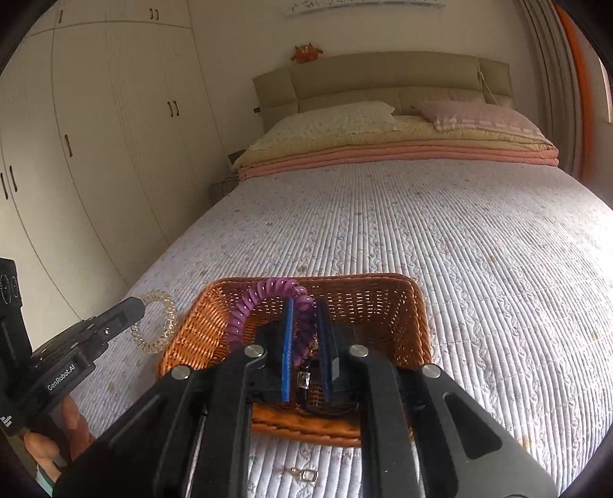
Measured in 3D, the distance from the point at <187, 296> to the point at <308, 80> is 151.5 cm.
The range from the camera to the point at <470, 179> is 62.4 cm.
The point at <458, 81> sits 100.9 cm from the camera.
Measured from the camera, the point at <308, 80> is 128.5 cm away.
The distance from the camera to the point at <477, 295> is 27.8 cm.
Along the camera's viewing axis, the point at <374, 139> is 91.6 cm out.
